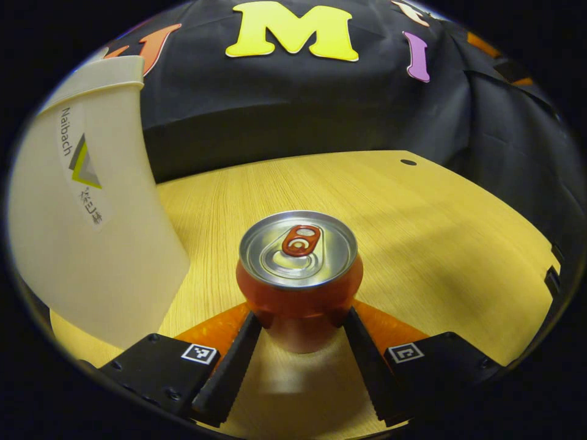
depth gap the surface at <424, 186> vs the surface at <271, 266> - 29.2 cm
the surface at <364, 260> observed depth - 20.7 cm
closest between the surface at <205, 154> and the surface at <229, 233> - the surface at <229, 233>
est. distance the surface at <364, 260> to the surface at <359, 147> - 47.1 cm
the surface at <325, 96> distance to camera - 38.8 cm
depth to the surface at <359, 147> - 54.2 cm
